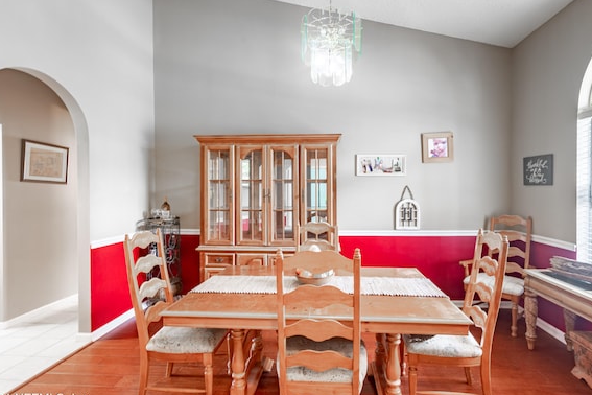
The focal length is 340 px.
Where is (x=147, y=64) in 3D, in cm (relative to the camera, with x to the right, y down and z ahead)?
(-170, -153, 394)

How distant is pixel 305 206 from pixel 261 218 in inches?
19.0

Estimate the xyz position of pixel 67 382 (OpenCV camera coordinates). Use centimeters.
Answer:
(-157, 127, 239)

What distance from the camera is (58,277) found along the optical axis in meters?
3.97

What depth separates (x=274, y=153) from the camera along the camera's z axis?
3560mm

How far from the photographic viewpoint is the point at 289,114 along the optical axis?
12.8 ft

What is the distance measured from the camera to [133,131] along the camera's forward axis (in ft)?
12.1

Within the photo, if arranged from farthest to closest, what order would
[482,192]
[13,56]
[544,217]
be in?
[482,192], [544,217], [13,56]

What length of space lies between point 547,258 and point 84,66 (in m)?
4.55

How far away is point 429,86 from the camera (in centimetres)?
379

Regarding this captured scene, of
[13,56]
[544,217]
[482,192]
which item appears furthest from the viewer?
[482,192]

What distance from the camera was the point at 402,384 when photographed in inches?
91.3

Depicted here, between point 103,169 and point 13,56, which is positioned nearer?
point 13,56

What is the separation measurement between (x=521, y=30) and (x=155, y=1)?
4.03 m

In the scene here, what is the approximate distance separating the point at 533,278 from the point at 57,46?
4.17m

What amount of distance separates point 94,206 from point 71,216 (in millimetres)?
1434

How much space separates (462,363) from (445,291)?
2.14 m

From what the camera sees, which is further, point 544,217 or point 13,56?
point 544,217

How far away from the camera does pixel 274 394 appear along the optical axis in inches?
86.8

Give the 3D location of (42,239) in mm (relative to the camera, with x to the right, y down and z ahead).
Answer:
(-2733, 455, 3752)

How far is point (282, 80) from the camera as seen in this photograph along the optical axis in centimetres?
391

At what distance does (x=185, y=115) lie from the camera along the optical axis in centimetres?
403

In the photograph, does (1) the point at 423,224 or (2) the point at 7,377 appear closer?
(2) the point at 7,377
